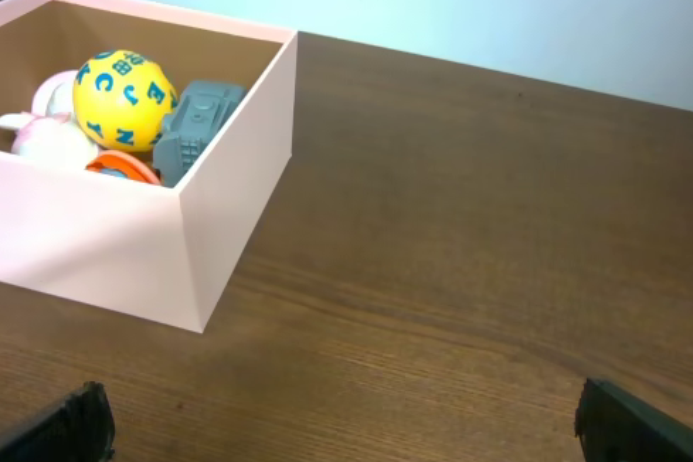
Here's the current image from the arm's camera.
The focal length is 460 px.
I'm teleoperating. How do I nudge the gripper in its own frame to get to the yellow ball?
Answer: Left 13.0 centimetres, up 3.6 centimetres, forward 22.3 centimetres.
